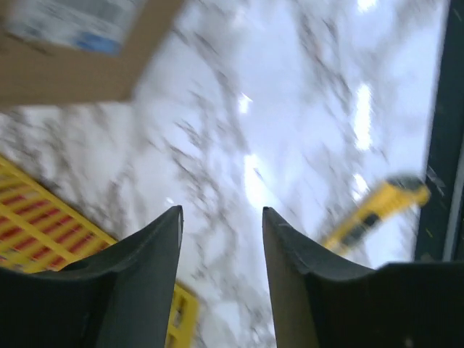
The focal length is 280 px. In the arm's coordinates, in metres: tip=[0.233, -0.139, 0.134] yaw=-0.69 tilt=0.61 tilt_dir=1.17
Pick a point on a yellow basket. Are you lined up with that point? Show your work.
Yellow basket: pixel (46, 235)
Where the gripper would land, going straight down: (253, 160)
Gap right in the picture ≈ -0.179 m
Gap up in the picture ≈ -0.062 m
Picture right, in the arm's axes = (cos(yaw), sin(yaw)) = (cos(-0.69), sin(-0.69)) = (0.771, -0.637)
Picture up, in the arm's axes = (-sin(yaw), cos(yaw)) = (0.637, 0.771)
Move = gap right * picture right + gap up * picture up = -0.179 * (0.771, -0.637) + (-0.062) * (0.637, 0.771) = (-0.178, 0.066) m
New position = tip + move = (0.233, -0.139) + (-0.178, 0.066) = (0.055, -0.073) m
Distance to move = sqrt((-0.178)^2 + 0.066^2) = 0.190 m
Lined up (within 0.02 m)? 0.190 >= 0.02, so no
